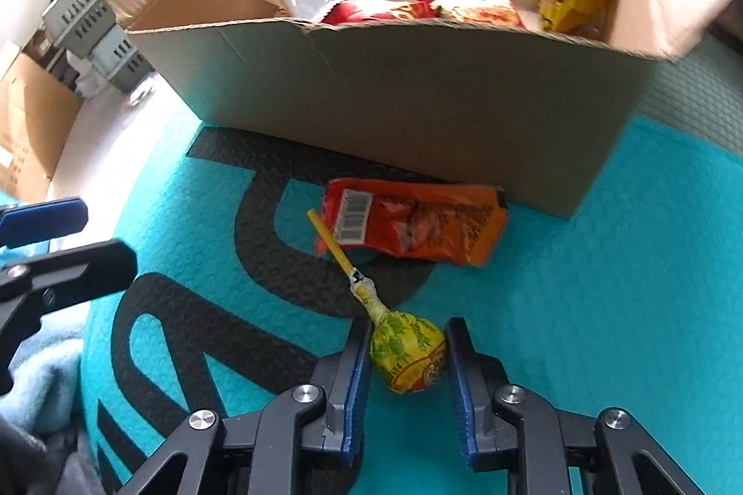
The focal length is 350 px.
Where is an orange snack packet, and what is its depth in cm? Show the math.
Position in the image: (455, 224)
Edges: (321, 215), (504, 227)
Size in the image = √((504 − 321)² + (227 − 215)²) = 183 px
True size ≈ 7.6 cm
Distance from the camera = focal length × true size / size in the image = 350 × 7.6 / 183 = 14.5 cm
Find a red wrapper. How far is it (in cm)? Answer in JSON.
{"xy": [364, 9], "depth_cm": 15.4}
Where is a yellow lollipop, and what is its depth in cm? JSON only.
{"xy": [405, 344], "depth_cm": 10.2}
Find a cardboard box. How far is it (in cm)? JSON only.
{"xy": [524, 111], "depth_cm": 8.7}
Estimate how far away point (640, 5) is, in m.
0.078
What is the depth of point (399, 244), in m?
0.136
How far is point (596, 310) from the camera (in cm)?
12.0
